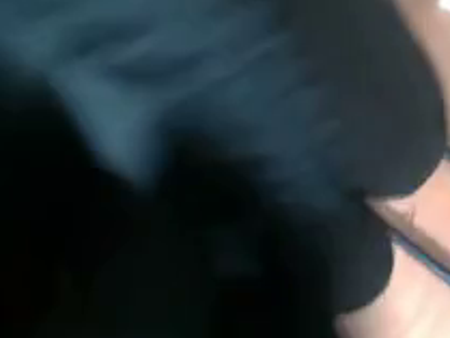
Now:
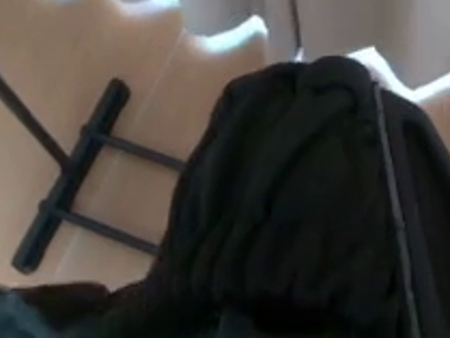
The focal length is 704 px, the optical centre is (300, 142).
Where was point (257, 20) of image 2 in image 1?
out of view
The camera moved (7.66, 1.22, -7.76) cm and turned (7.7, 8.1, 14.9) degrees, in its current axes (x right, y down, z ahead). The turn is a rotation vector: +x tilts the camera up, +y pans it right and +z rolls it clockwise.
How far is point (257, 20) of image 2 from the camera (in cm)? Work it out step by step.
Same point in image 1: out of view, so can't triangulate
Depth by eye ~ 142.3 cm
